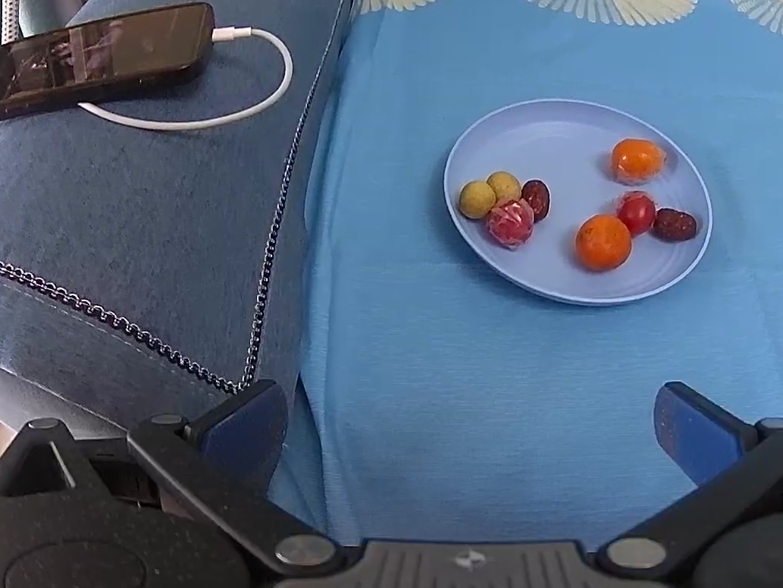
Suppose the plate located at (559, 141) gets flicked horizontally so it crosses the whole picture before leaving. Does it go right or left?

left

After a horizontal flip (left swapped with right), which half of the image would the phone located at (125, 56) be in, left or right?

right

